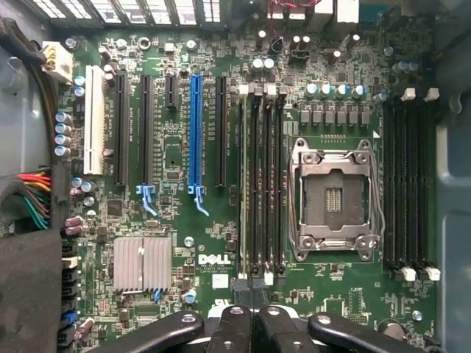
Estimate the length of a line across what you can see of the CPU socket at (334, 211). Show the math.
Physical span ≈ 8.5 cm
Edges: (334, 150), (334, 250)
Apparent span = 250 - 150 = 100 px
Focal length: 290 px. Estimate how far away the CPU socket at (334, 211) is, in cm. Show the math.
Distance = focal length × physical span / apparent span = 290 × 8.5 / 100 = 24.6 cm
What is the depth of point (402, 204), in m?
0.25
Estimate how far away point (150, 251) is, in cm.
23.5
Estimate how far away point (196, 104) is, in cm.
23.8
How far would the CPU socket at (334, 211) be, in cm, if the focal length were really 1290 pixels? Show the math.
Distance = focal length × physical span / apparent span = 1290 × 8.5 / 100 = 109.7 cm
